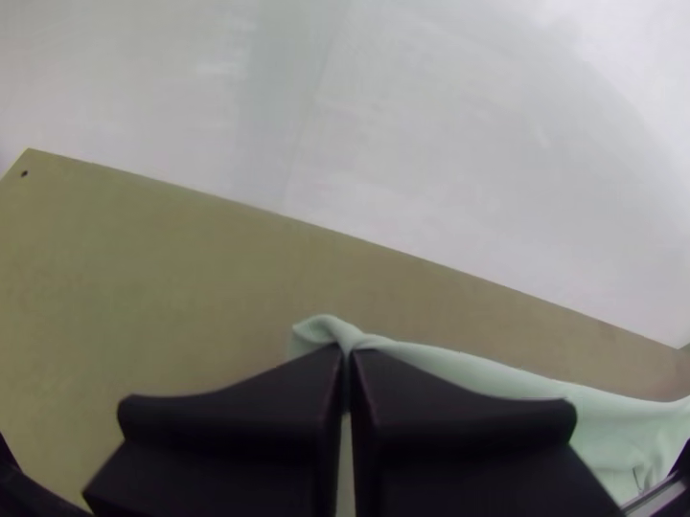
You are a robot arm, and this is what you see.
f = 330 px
### Compared to pixel (156, 191), how much farther from the lens is pixel (257, 33)? In centimetres, please.
~4.9 cm.

### Estimate the distance that separates pixel (306, 10) and pixel (516, 7). In centimetres, please.
~20.8 cm.

### What's the distance to pixel (516, 7) from the camera position? In centimetres, please.
~22.5 cm.

